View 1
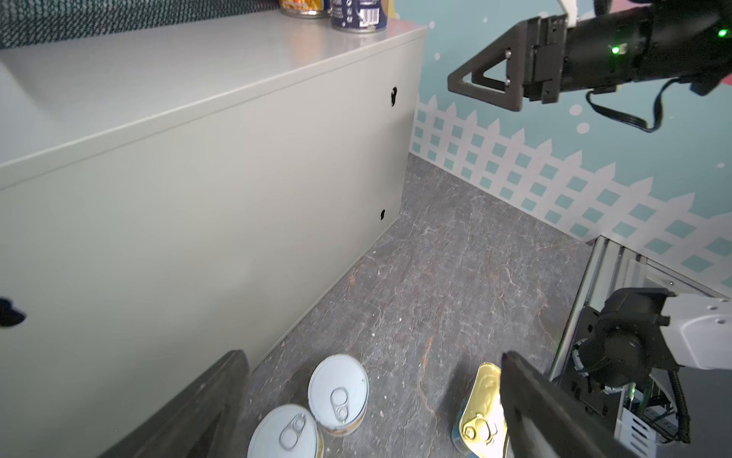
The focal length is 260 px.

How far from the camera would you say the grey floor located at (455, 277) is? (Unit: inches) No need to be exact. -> 20
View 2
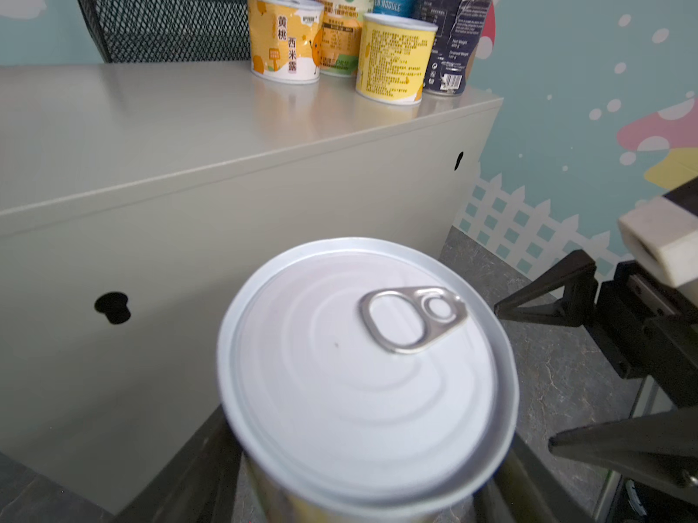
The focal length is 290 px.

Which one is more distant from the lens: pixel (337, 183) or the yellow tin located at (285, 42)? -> yellow tin located at (285, 42)
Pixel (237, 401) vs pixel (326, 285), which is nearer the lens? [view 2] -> pixel (237, 401)
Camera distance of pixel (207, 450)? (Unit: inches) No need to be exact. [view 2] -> 3
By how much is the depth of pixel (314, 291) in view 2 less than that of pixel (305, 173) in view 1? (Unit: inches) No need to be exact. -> 8
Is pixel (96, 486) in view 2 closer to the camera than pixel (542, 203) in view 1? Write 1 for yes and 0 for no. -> 1
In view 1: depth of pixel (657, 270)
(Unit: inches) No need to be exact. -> 21
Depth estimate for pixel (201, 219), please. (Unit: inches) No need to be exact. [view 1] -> 8
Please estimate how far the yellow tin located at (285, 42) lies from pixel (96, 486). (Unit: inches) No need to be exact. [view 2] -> 15
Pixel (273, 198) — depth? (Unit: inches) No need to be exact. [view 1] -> 10
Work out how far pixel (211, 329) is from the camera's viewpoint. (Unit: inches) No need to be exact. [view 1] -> 11
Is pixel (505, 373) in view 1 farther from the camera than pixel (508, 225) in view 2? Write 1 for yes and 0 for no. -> 0
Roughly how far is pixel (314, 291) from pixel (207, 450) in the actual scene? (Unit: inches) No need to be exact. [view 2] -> 2
